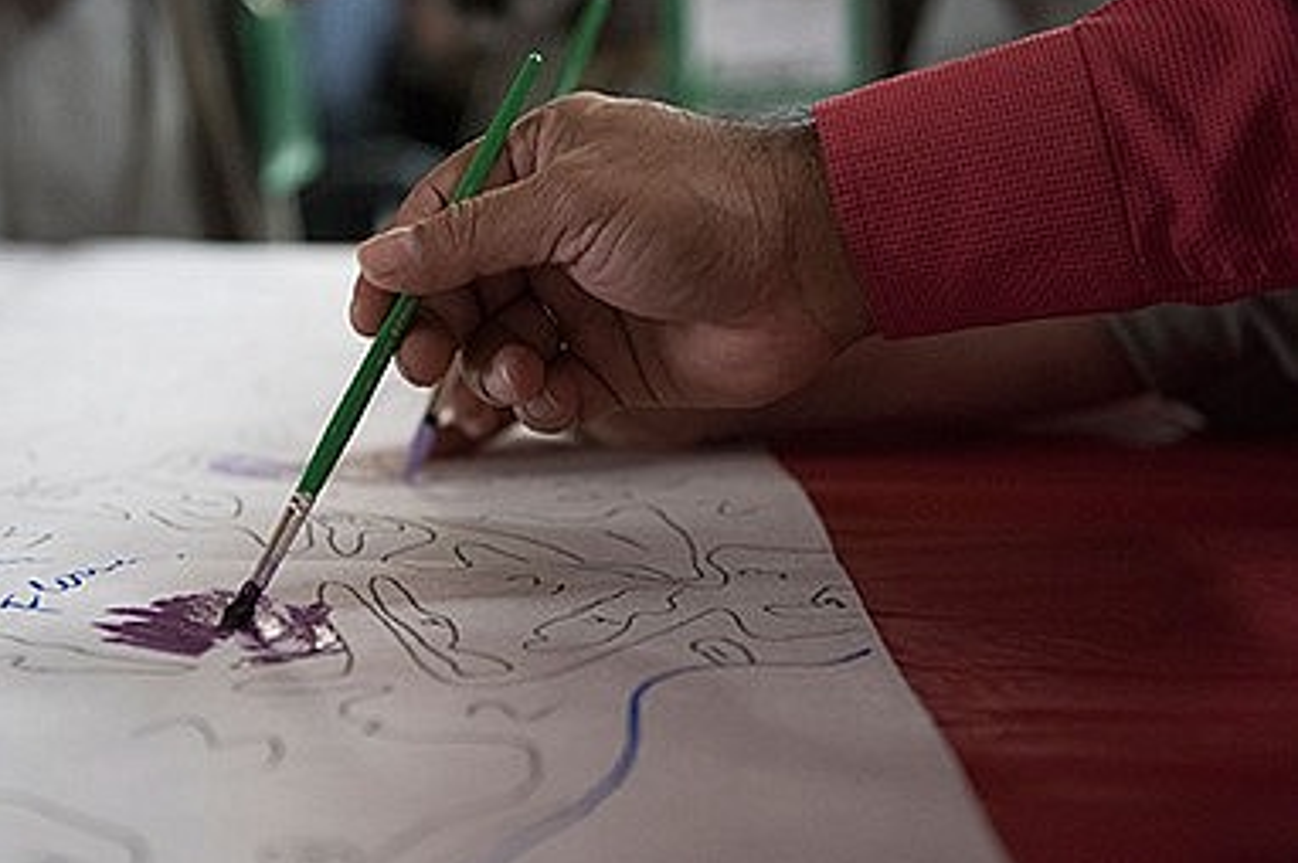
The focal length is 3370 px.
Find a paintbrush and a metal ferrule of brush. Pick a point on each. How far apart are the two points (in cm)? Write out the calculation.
Paintbrush: at (372, 372), depth ~ 92.7 cm
Metal ferrule of brush: at (283, 535), depth ~ 88.7 cm
Gap across the image ~ 4.8 cm
Depth gap = 92.7 - 88.7 = 4.0 cm
Straight-line distance = sqrt(gap across the image**2 + depth gap**2) = sqrt(4.8**2 + 4.0**2) = 6.2 cm
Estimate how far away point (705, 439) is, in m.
1.083
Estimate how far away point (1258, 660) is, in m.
0.840
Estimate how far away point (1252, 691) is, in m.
0.817
